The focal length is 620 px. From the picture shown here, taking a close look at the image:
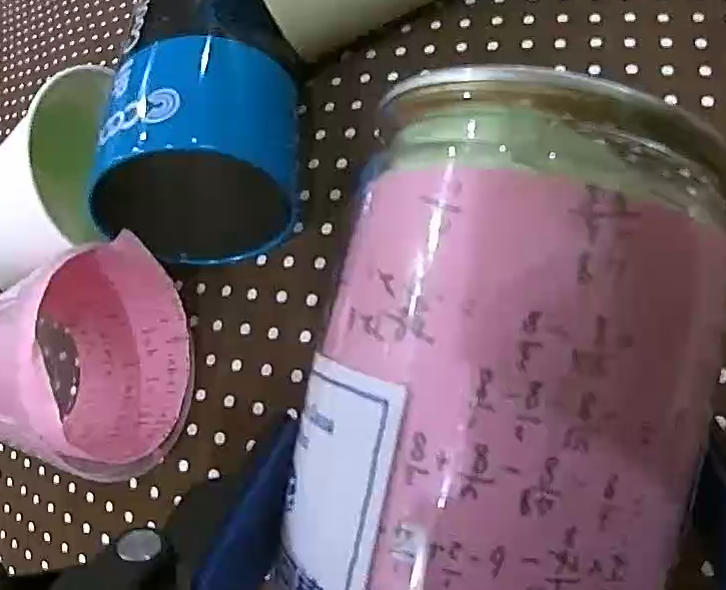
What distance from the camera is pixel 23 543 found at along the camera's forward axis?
0.18m

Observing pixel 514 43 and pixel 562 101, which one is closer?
pixel 562 101

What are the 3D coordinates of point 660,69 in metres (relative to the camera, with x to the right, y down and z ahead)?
(0.078, -0.061, 0.143)

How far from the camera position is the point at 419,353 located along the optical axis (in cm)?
7.7

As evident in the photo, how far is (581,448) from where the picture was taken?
69 millimetres

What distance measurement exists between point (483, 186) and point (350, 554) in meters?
0.05

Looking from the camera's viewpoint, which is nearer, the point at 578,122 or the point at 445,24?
the point at 578,122

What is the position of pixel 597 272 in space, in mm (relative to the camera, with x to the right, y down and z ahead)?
(28, -3, 70)

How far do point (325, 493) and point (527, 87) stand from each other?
0.202 ft

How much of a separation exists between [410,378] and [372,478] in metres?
0.01

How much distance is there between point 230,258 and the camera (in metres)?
0.18

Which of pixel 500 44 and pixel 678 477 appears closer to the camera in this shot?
pixel 678 477

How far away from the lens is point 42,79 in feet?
0.96

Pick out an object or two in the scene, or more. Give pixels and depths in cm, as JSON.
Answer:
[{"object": "small pink paper-lined cup", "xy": [81, 368], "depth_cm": 16.1}]

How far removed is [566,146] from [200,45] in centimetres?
11.4

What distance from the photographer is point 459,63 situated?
0.17 meters

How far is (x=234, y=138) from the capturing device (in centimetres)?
14.8

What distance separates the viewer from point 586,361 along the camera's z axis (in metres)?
0.07
